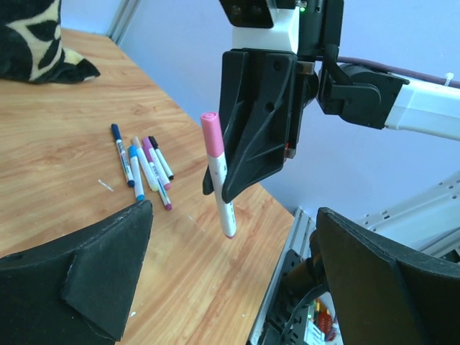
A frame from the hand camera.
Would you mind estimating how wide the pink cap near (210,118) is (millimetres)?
12 mm
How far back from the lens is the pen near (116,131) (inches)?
19.4 in
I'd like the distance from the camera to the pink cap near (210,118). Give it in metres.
0.182 m
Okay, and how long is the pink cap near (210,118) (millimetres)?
31 mm
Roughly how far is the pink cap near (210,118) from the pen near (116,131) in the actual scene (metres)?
0.369 m
